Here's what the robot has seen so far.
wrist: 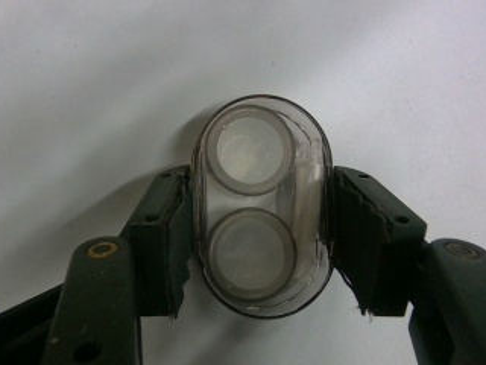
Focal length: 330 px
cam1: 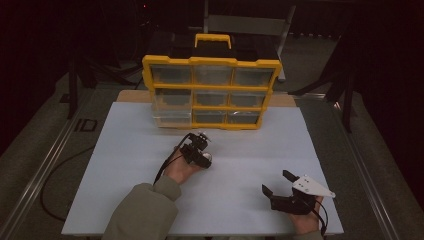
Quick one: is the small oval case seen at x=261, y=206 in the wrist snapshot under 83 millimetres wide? yes
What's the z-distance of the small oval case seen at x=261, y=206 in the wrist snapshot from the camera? The small oval case seen at x=261, y=206 in the wrist snapshot sits about 85 millimetres away.
